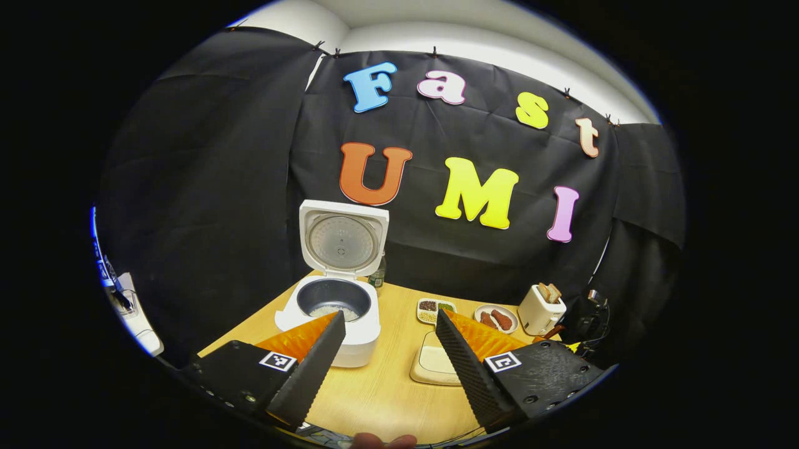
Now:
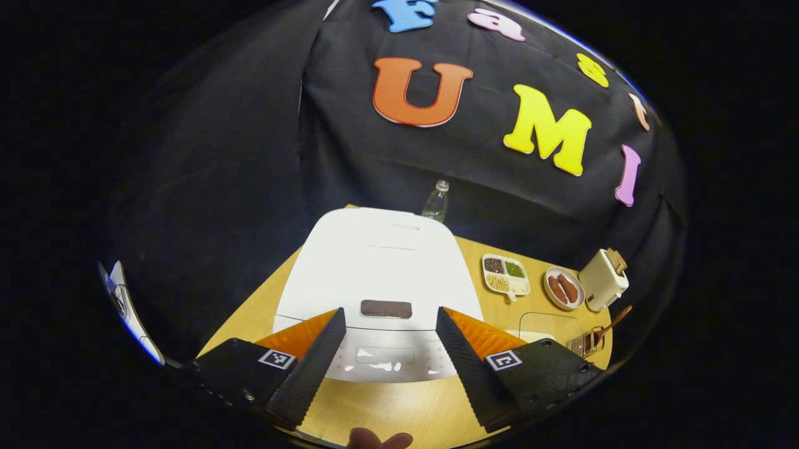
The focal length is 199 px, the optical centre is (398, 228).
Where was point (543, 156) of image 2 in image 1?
[470, 218]
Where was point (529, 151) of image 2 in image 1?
[457, 217]
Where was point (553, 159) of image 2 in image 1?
[479, 219]
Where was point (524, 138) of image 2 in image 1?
[452, 206]
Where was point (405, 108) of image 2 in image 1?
[362, 190]
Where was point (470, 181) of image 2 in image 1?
[410, 245]
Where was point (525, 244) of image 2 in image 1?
[465, 289]
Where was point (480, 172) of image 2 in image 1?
[417, 237]
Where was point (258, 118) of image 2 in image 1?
[257, 190]
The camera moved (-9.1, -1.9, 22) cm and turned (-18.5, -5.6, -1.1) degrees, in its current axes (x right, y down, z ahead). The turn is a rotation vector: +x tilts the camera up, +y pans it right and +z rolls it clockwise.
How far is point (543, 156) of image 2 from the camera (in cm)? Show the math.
In image 1: (470, 218)
Lens distortion: too large to triangulate
Depth by eye ≈ 46.9 cm
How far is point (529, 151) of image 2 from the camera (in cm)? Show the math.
In image 1: (457, 217)
Lens distortion: too large to triangulate
Depth by eye ≈ 47.9 cm
